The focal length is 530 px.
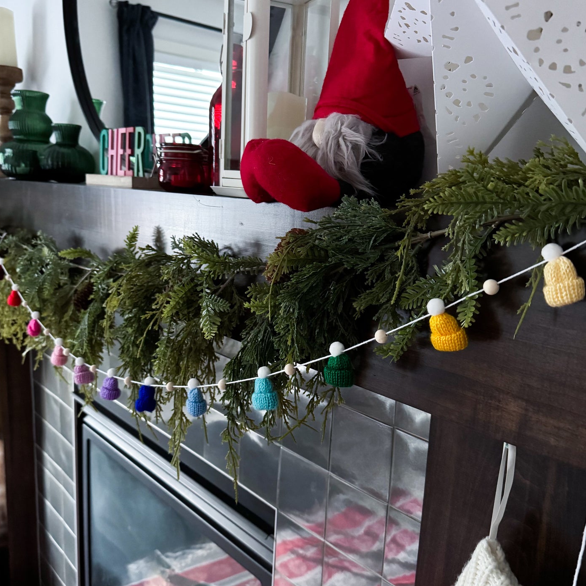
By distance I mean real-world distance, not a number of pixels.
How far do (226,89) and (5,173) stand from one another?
855 mm

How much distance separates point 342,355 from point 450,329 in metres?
0.12

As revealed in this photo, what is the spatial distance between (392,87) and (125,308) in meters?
0.46

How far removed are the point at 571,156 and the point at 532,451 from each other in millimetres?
223

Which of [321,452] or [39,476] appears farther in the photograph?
[39,476]

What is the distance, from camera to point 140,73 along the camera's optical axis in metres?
1.30

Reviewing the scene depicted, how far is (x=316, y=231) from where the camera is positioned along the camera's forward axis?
51 cm

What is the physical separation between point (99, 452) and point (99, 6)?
1125 millimetres

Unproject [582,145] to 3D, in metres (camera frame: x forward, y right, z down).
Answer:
(0.38, 0.21, -0.10)

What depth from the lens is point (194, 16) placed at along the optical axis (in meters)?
1.18

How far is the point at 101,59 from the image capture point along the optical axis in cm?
134

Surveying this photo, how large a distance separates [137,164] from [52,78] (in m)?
0.60

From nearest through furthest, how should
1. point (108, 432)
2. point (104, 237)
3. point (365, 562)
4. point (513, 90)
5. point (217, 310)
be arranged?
point (513, 90) < point (217, 310) < point (365, 562) < point (104, 237) < point (108, 432)

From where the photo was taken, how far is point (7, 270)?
3.75 feet

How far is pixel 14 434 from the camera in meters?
1.69

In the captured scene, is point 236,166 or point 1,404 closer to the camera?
point 236,166

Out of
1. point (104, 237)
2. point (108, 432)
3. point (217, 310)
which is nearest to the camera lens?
point (217, 310)

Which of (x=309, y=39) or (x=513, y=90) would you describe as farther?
(x=309, y=39)

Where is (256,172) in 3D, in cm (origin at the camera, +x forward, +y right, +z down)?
(51, -3, -12)

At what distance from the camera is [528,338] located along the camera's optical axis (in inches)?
15.9

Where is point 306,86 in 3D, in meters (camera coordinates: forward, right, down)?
(0.73, 0.02, -0.28)

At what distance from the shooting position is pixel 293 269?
0.55 meters

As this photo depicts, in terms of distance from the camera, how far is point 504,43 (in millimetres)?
370
